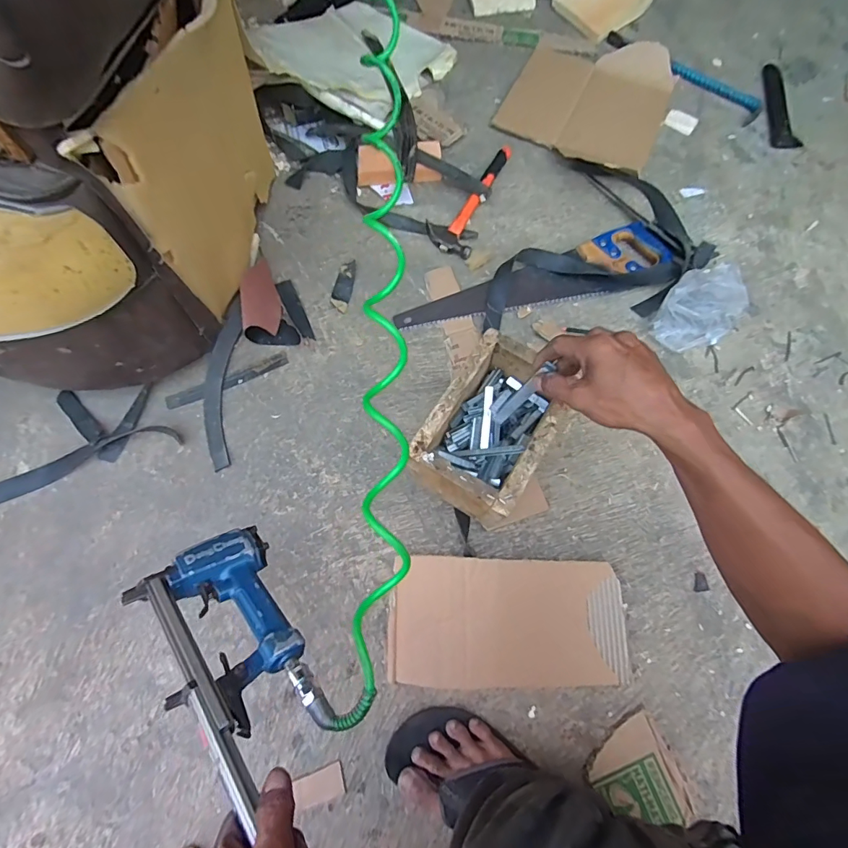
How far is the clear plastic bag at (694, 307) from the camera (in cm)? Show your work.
Opposite edges: (738, 268), (665, 348)
Actual size ≈ 17.9 cm
Apparent size = sqrt((738 - 665)^2 + (348 - 268)^2) = 108 px
Focal length ≈ 440 px
Depth = focal length * actual size / apparent size = 440 * 17.9 / 108 = 72.9 cm
